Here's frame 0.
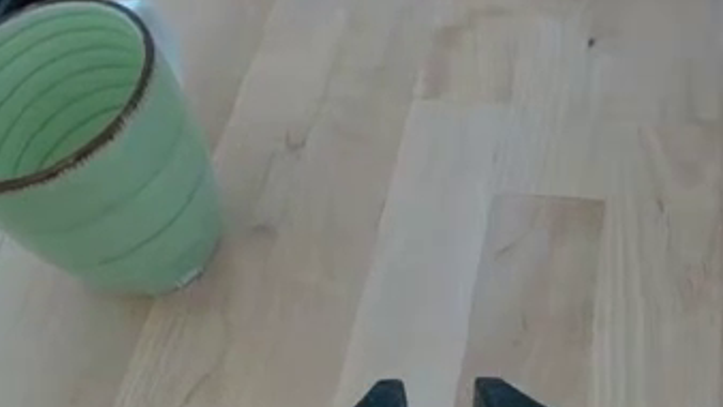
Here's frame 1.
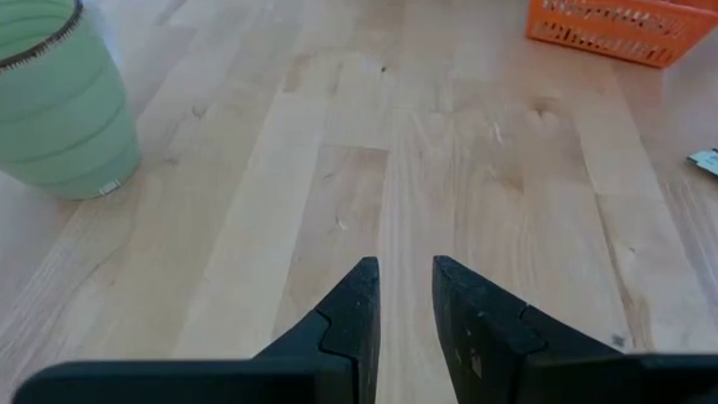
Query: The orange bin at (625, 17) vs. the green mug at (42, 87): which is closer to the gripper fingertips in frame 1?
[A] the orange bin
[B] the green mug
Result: B
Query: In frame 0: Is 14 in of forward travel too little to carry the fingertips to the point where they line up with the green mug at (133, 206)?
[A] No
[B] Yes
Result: A
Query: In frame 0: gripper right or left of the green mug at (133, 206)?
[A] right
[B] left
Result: A
